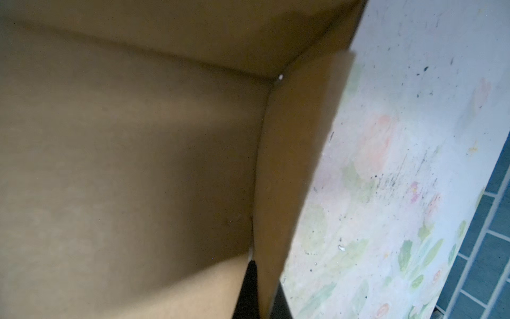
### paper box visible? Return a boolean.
True

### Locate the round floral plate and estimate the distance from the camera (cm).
Not in the image

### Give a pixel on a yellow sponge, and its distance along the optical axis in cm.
Can't see any yellow sponge

